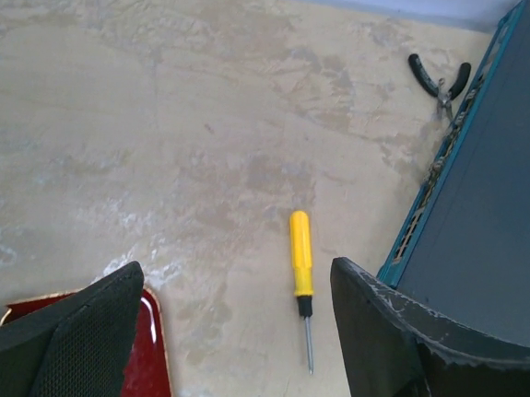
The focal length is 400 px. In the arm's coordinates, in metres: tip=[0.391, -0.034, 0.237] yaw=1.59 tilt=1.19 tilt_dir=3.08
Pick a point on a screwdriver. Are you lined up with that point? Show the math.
Screwdriver: at (299, 218)
Going straight down, the gripper lands at: (199, 313)
Offset right in the image: about 0.090 m
Offset up in the image: about 0.088 m
Image right, in the arm's axes = (cos(yaw), sin(yaw)) = (cos(1.59), sin(1.59)) = (-0.019, 1.000)
Image up, in the arm's axes = (-sin(yaw), cos(yaw)) = (-1.000, -0.019)
Move = offset right * image right + offset up * image up = 0.090 * (-0.019, 1.000) + 0.088 * (-1.000, -0.019) = (-0.090, 0.088) m
Goal = tip + move = (0.391, -0.034) + (-0.090, 0.088) = (0.301, 0.054) m
Distance to move = sqrt((-0.090)^2 + 0.088^2) = 0.126 m
Lined up (within 0.02 m)? 0.126 >= 0.02, so no
